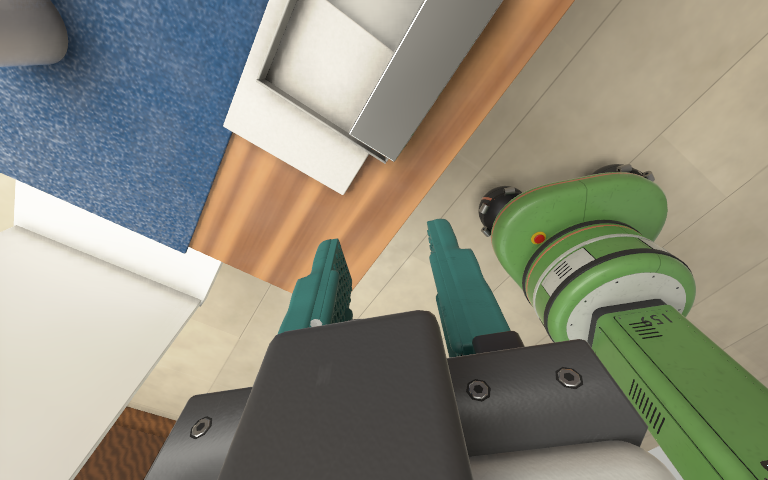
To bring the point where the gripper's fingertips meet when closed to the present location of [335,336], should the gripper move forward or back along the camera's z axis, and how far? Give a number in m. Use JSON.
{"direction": "back", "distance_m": 0.105}

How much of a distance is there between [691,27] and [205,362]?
245.5 cm

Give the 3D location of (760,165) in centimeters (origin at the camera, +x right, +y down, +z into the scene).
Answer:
(141.5, -28.0, 116.1)

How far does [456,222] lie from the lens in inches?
50.14

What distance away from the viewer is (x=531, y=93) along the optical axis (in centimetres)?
102.8

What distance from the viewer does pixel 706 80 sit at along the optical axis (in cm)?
101.3

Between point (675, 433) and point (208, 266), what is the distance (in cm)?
108.6

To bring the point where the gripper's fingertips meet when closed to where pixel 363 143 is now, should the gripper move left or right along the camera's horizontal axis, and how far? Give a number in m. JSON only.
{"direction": "left", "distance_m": 0.024}

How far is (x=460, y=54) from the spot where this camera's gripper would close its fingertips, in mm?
240

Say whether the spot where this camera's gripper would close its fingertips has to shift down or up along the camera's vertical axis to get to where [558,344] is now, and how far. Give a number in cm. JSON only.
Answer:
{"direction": "down", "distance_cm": 1.7}

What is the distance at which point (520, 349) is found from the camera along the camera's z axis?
0.225ft

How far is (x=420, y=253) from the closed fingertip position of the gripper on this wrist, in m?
1.204

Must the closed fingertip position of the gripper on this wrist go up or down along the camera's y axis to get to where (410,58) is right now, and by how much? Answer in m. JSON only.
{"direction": "up", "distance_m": 0.179}

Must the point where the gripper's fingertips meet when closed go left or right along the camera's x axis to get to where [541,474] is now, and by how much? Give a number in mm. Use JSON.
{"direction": "right", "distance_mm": 23}

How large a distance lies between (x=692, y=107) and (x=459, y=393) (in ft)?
4.969

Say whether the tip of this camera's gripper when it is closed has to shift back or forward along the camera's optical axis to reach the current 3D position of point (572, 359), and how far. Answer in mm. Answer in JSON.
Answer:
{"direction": "back", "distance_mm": 94}

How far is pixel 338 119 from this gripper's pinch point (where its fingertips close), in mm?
251

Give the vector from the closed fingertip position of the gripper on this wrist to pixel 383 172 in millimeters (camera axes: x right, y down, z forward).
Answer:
(-2, -94, 242)

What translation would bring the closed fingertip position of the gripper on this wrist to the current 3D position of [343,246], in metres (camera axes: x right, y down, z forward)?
(-0.062, 0.003, 0.299)

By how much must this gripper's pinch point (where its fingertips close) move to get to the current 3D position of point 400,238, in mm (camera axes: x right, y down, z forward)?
(68, -13, 1152)
